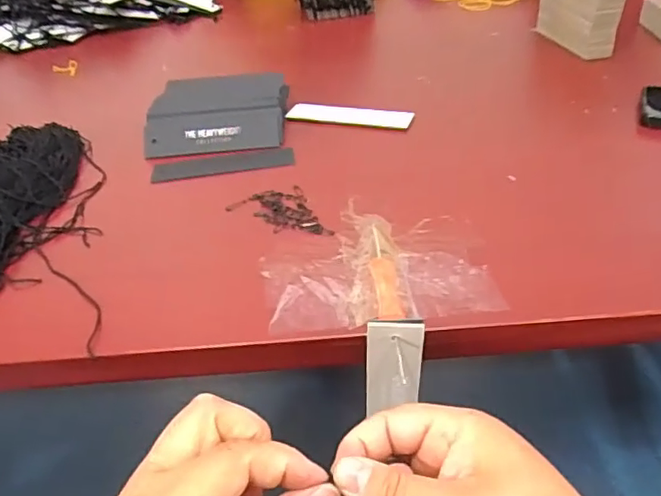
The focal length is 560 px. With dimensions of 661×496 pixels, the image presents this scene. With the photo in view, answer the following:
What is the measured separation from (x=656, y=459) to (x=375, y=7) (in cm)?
96.6

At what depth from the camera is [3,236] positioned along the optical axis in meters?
0.422

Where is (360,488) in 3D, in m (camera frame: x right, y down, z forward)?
(0.013, 0.101, 0.238)

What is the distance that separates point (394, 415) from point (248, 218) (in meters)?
0.224

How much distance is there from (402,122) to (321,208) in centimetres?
15.8

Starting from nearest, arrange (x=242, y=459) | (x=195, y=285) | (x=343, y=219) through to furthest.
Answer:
(x=242, y=459) < (x=195, y=285) < (x=343, y=219)

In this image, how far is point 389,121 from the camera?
0.548 metres

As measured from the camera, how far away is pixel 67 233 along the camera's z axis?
439 millimetres

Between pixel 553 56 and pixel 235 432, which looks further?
pixel 553 56

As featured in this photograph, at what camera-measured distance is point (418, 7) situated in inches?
35.24

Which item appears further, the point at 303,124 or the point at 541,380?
the point at 541,380

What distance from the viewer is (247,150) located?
52.6 cm

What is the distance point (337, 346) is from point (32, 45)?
76.1 cm

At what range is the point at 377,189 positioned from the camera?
1.500 feet

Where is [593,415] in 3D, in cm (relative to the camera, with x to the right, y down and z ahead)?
(53.1, 34.0, 113.1)

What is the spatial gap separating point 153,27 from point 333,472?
0.844 metres

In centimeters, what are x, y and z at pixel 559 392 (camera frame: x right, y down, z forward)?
(47.8, 30.1, 116.6)

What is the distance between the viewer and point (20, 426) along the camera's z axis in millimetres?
1262

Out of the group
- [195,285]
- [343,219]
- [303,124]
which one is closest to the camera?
[195,285]

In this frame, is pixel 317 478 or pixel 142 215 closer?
pixel 317 478

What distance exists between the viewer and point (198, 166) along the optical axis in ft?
1.687

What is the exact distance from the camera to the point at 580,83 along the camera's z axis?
1.995ft

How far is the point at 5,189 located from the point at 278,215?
22.6 centimetres
